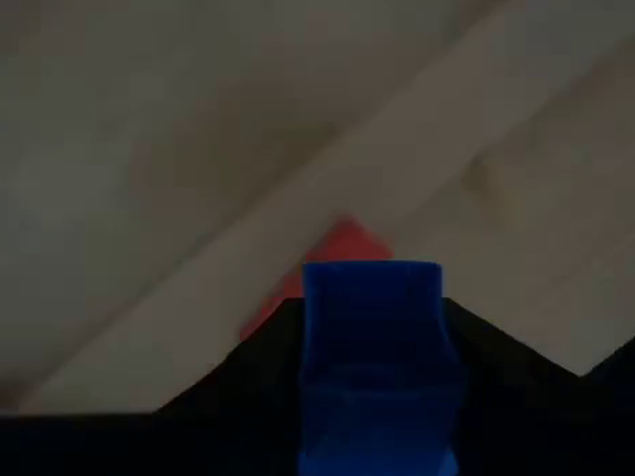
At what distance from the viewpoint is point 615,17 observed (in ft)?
0.612

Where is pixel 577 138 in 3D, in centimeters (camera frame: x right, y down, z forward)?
(12.1, -4.6, 20.2)

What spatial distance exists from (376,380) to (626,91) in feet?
0.654

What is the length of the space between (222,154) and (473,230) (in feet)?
0.391

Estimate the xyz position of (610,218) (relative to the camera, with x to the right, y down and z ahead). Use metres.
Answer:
(0.148, -0.010, 0.219)

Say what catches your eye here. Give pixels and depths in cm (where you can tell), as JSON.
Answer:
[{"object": "blue block", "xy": [372, 332], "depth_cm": 9.0}, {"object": "red block", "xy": [335, 253]}]

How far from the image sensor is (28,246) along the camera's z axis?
0.179 meters

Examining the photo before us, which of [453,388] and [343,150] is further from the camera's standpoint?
[343,150]

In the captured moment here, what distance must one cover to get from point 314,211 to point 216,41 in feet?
0.249

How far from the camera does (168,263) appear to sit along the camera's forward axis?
19.1cm

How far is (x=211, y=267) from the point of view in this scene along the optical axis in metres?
0.194

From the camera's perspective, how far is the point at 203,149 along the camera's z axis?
0.178 metres

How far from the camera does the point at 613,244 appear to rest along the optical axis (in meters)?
0.225

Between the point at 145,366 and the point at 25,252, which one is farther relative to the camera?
the point at 145,366

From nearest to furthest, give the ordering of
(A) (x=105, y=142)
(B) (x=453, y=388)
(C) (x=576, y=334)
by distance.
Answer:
(B) (x=453, y=388) < (A) (x=105, y=142) < (C) (x=576, y=334)

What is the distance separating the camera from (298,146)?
18.3 cm

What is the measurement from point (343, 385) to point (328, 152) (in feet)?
0.409

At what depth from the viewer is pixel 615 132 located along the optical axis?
0.670 ft
